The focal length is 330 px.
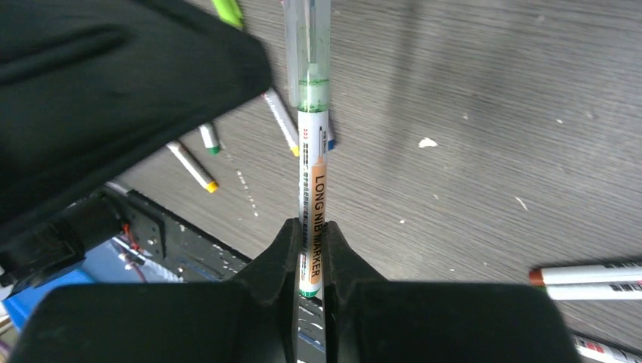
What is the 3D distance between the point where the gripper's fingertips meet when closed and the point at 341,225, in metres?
0.124

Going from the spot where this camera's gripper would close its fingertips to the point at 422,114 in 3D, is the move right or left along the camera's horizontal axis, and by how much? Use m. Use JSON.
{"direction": "right", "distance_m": 0.067}

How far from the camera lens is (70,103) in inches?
2.53

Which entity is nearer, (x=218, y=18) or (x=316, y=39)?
(x=218, y=18)

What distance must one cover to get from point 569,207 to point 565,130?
45mm

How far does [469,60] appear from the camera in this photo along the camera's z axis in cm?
17.4

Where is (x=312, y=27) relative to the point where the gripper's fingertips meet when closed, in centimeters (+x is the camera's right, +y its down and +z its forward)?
(0.1, -6.8, -4.7)

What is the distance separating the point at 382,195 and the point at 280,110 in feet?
0.320

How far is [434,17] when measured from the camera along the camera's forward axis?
6.84 inches

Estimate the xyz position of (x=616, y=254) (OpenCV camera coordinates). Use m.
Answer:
(0.165, 0.038, 0.179)

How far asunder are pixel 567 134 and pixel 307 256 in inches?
6.15

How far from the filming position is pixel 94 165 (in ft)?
0.218

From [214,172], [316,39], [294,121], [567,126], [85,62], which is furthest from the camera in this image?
[214,172]

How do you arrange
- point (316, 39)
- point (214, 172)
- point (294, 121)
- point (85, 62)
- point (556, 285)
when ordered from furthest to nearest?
point (214, 172), point (294, 121), point (556, 285), point (316, 39), point (85, 62)

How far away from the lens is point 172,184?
14.64 inches

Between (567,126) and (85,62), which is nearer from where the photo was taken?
(85,62)

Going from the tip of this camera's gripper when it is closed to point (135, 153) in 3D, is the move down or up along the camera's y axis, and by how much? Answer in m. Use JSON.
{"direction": "up", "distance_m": 0.025}

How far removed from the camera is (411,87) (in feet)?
0.641

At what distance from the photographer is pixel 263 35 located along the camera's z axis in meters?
0.230

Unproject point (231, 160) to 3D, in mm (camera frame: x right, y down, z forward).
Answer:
(-79, -23, 302)

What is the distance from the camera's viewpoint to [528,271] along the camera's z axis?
8.19 inches

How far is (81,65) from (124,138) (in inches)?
0.62

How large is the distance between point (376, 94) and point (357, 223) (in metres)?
0.103

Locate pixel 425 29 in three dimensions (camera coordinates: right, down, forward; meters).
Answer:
(0.060, -0.086, 0.178)

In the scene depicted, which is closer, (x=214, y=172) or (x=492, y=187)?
(x=492, y=187)

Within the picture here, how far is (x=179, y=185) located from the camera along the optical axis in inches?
14.32

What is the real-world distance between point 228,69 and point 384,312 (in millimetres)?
68
